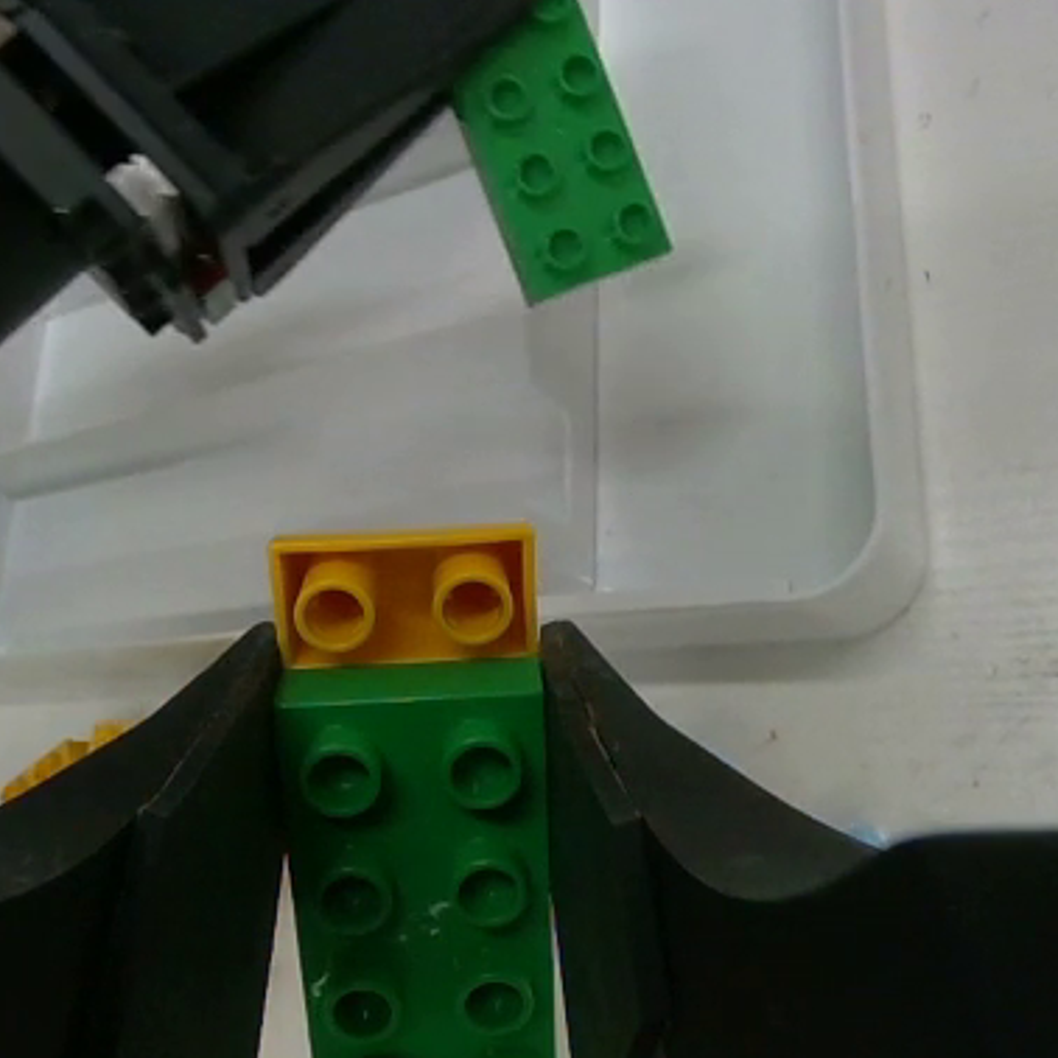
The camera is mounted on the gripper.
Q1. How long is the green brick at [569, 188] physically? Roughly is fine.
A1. 2 inches

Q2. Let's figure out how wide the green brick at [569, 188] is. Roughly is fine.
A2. 1 inch

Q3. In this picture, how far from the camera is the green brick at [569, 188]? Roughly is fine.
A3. 9 inches

